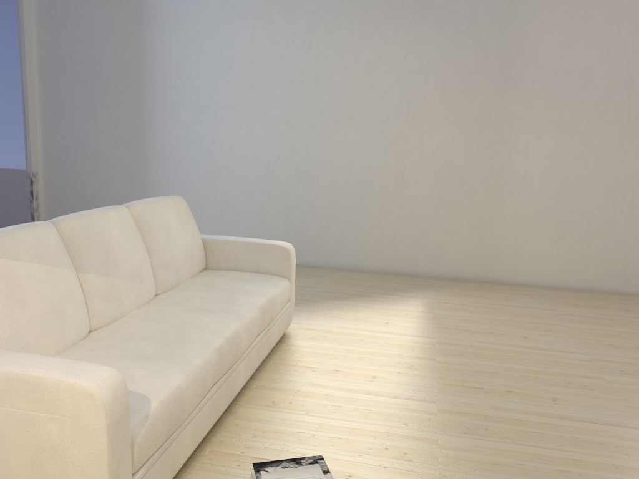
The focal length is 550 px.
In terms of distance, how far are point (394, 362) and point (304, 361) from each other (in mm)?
510

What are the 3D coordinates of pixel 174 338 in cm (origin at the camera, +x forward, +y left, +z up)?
(233, 61, -42)

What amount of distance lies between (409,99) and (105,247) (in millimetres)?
3213

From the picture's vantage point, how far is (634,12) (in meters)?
4.42

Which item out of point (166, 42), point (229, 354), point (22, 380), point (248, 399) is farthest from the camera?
point (166, 42)

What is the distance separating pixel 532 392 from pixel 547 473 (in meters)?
0.73

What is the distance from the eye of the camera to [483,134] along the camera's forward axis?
481cm

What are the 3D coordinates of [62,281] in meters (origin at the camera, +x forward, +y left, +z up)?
(2.20, 1.02, -0.17)

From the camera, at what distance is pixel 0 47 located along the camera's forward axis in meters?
5.12

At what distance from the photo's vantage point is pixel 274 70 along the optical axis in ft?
16.6

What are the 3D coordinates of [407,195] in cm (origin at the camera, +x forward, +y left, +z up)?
(503, -80, 40)

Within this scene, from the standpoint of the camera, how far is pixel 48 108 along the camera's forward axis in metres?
5.58

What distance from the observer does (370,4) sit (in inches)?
189

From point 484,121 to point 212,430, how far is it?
3.59 metres

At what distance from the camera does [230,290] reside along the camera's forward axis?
9.97 feet

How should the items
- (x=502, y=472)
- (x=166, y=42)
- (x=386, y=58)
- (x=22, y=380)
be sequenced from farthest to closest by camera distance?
(x=166, y=42), (x=386, y=58), (x=502, y=472), (x=22, y=380)

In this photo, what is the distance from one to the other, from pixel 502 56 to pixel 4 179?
4.70m

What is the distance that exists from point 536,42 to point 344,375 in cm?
334

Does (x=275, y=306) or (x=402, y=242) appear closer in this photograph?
(x=275, y=306)

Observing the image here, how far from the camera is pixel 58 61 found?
216 inches

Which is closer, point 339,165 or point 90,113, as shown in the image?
point 339,165

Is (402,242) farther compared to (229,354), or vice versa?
(402,242)

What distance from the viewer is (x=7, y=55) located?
5199 millimetres
